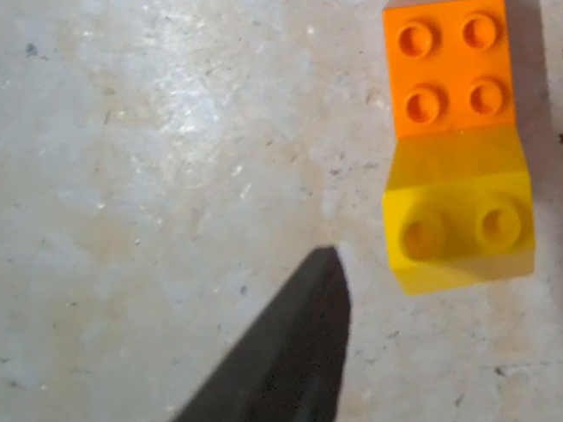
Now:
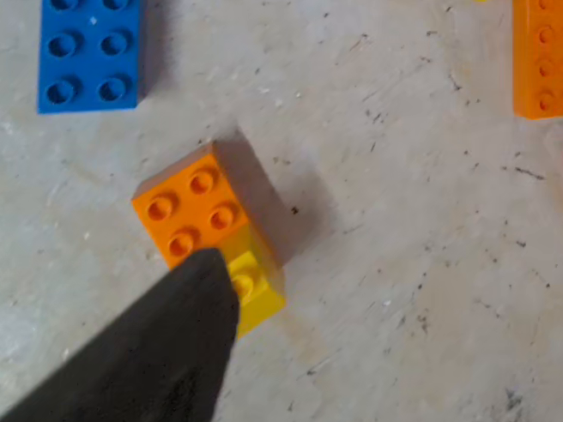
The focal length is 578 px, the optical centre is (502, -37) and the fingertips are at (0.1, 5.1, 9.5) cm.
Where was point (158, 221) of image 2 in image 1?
[405, 57]
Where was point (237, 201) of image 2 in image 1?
[510, 83]
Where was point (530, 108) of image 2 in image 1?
out of view
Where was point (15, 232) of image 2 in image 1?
out of view
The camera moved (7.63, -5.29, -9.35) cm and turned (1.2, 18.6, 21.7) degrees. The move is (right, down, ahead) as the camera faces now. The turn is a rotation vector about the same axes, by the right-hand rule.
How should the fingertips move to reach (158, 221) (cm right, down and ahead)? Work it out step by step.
Match in image 1: (405, 57)
Lens distortion: small
Corrected for the turn = (405, 57) rotated by (-1.2, -18.6, -21.7) degrees = (249, 150)
Parallax in x = 249 - 158 = 91 px
Pixels from centre = 249 - 502 = -253 px
Depth = (focal length · move right - pixels from centre · move ahead) / parallax = (578 · 7.63 - (-253) · (-9.35)) / 91 = (4410.14 - 2365.55) / 91 = 2044.59 / 91 = 22.5 cm
Right of the camera ≈ -13.5 cm
Down from the camera ≈ 9.4 cm
From the fingertips = (right, down, depth) - fingertips = (-13.5, 9.4, 22.5) - (0.1, 5.1, 9.5) = (-13.6, 4.3, 13.0) cm
Between the fingers? no
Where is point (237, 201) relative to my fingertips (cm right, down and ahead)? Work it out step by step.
Match in image 1: (510, 83)
Lens distortion: small
Corrected for the turn = (510, 83) rotated by (-1.2, -18.6, -21.7) degrees = (370, 124)
Parallax in x = 370 - 237 = 133 px
Pixels from centre = 370 - 502 = -132 px
Depth = (focal length · move right - pixels from centre · move ahead) / parallax = (578 · 7.63 - (-132) · (-9.35)) / 133 = (4410.14 - 1234.2) / 133 = 3175.94 / 133 = 23.9 cm
Right of the camera ≈ -11.0 cm
Down from the camera ≈ 9.2 cm
From the fingertips = (right, down, depth) - fingertips = (-11.0, 9.2, 23.9) - (0.1, 5.1, 9.5) = (-11.1, 4.1, 14.4) cm
Between the fingers? no
